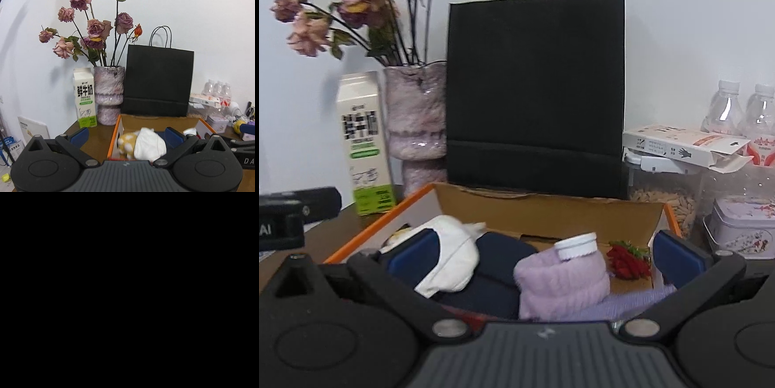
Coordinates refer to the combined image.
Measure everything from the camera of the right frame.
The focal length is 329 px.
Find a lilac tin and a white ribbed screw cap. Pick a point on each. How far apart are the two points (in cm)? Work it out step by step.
Lilac tin: pixel (747, 227), depth ≈ 36.3 cm
White ribbed screw cap: pixel (575, 245), depth ≈ 29.3 cm
Offset across the image ≈ 23.6 cm
Depth offset = 36.3 - 29.3 = 7.0 cm
Straight-line distance = √(offset across the image² + depth offset²) = √(23.6² + 7.0²) = 24.6 cm
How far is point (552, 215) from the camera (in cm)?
43.3
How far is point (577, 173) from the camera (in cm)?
42.8
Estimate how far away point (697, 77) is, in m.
0.461
